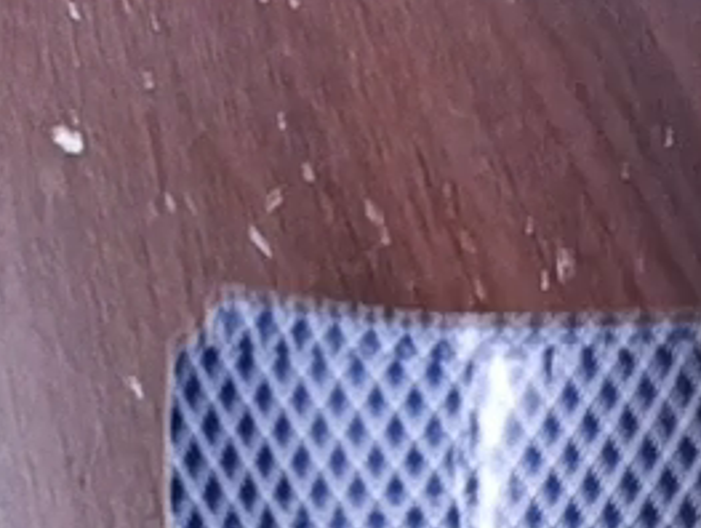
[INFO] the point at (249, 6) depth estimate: 14.2 cm
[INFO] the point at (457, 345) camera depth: 8.8 cm
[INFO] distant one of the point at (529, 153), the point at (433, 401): the point at (529, 153)
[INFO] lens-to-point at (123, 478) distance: 11.6 cm
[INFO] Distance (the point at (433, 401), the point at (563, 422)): 1.3 cm
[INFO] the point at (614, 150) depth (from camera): 13.7 cm
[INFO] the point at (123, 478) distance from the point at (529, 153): 7.6 cm
